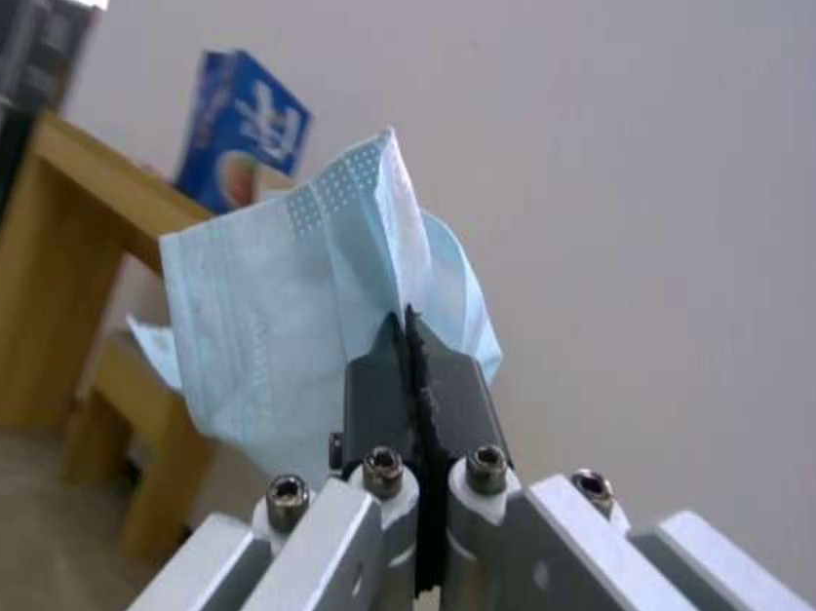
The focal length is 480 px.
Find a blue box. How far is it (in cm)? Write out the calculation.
Pixel: (244, 122)
Edge pixels: (191, 122), (302, 147)
Size in pixels = √((302 − 191)² + (147 − 122)²) = 114 px
Real size ≈ 27.4 cm
Distance = focal length × real size ÷ size in pixels = 480 × 27.4 ÷ 114 = 115.4 cm
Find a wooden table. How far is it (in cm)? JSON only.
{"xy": [48, 251], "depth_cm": 146.2}
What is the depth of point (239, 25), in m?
1.571
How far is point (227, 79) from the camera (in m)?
1.072
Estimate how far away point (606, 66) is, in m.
1.051
